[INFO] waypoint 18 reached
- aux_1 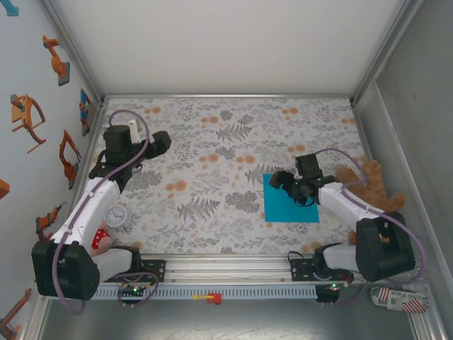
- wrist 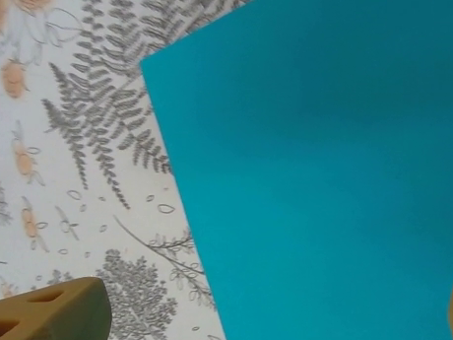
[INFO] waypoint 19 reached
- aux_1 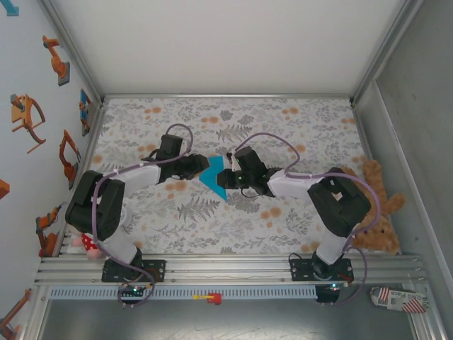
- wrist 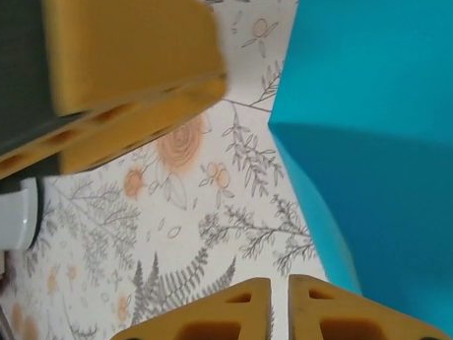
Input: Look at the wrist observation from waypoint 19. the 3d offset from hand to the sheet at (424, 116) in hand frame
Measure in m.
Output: Reaching the sheet at (424, 116) means the fingers travel 0.050 m to the right, 0.025 m up and 0.057 m forward.
